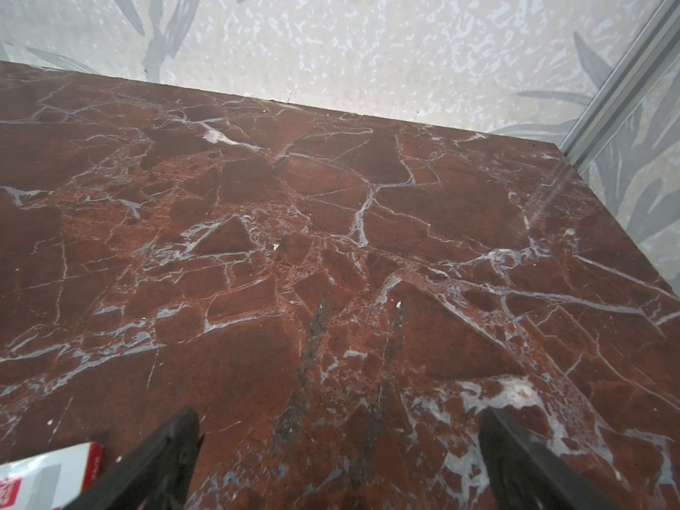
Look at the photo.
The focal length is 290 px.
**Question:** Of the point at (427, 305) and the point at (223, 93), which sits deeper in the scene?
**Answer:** the point at (223, 93)

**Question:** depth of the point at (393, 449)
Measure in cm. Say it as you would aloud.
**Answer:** fifteen centimetres

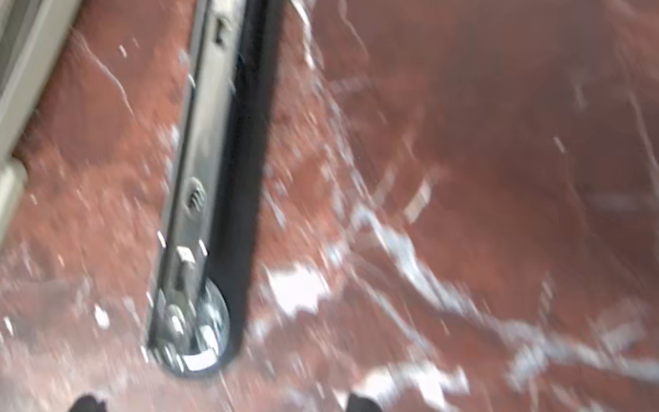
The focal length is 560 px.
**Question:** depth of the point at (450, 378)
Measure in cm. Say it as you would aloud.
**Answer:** twenty-one centimetres

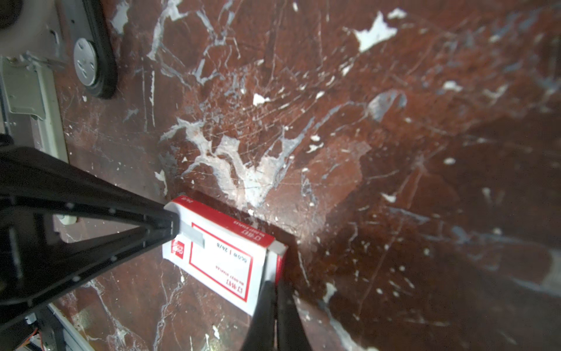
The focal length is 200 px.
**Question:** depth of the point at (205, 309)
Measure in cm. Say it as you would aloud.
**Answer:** fourteen centimetres

